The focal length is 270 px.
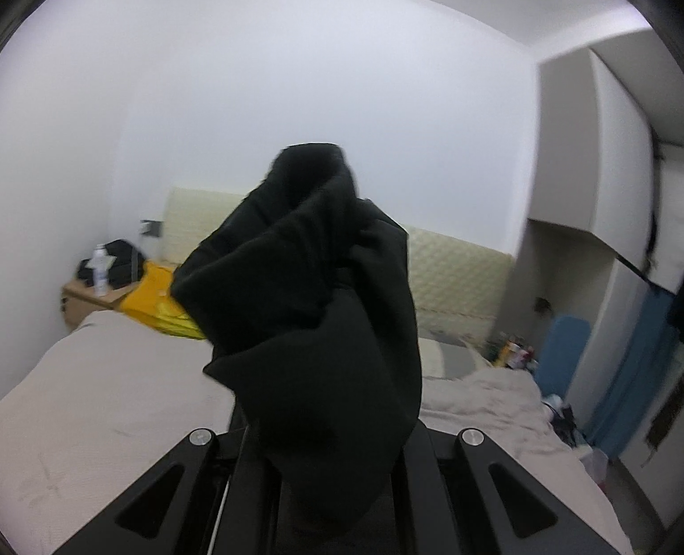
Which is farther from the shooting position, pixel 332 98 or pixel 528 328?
pixel 528 328

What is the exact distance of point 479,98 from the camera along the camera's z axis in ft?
3.60

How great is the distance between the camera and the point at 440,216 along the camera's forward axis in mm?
1247

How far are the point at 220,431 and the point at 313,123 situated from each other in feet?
4.00

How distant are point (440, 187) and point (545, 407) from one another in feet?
3.82

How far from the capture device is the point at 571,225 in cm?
87.1

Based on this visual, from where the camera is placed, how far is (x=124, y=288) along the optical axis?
1.02m

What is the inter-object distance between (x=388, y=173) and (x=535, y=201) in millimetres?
784

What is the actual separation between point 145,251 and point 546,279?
2266 mm

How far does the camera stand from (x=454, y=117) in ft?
3.70

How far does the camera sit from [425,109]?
111.3cm

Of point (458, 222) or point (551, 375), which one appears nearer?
point (551, 375)

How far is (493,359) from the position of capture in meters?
1.33

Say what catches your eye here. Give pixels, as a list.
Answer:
- nightstand [92, 297]

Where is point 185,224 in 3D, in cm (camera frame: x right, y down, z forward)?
(-71.8, -25.1, 110.7)

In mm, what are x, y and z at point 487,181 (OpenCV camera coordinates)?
(753, -504, 1222)

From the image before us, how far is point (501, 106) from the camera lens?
1.11 m

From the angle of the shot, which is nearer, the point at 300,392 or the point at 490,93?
the point at 300,392
